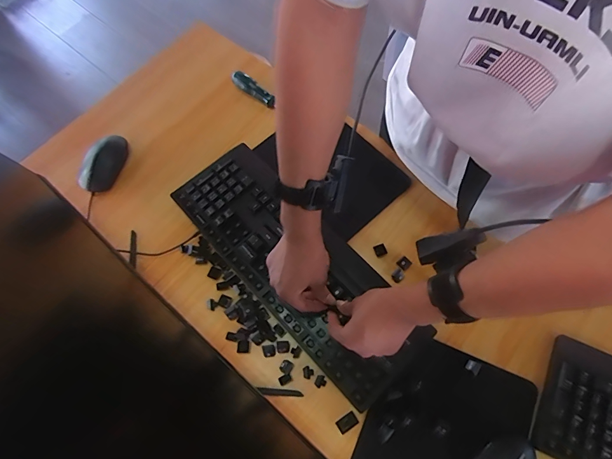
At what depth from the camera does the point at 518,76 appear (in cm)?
25.7

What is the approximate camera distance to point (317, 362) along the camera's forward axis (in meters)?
0.525

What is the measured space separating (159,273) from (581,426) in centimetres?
61.0

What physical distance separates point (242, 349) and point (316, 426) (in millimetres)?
144

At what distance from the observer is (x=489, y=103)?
28.4 cm

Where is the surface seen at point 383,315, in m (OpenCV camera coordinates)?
(0.090, 0.099, 0.438)

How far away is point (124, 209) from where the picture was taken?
2.148ft

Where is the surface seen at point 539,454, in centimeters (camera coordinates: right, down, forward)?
(29.6, 28.6, 46.7)

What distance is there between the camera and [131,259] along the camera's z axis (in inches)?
24.00

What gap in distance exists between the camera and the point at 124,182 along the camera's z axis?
66.9cm

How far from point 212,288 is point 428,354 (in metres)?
0.327

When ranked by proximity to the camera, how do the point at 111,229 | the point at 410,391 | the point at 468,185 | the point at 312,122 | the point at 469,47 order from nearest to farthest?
the point at 469,47
the point at 312,122
the point at 468,185
the point at 410,391
the point at 111,229

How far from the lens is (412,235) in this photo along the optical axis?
0.588 metres

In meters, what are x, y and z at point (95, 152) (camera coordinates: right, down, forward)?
(-0.356, -0.130, 0.664)

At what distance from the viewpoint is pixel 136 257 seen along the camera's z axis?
611 mm

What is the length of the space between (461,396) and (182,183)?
53.8cm

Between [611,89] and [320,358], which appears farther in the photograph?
[320,358]

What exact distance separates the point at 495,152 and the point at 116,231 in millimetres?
574

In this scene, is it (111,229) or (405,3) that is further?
(111,229)

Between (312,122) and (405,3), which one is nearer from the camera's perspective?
(405,3)

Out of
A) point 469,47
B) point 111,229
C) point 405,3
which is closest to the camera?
point 469,47

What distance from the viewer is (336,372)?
0.515 metres

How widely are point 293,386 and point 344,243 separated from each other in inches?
8.75
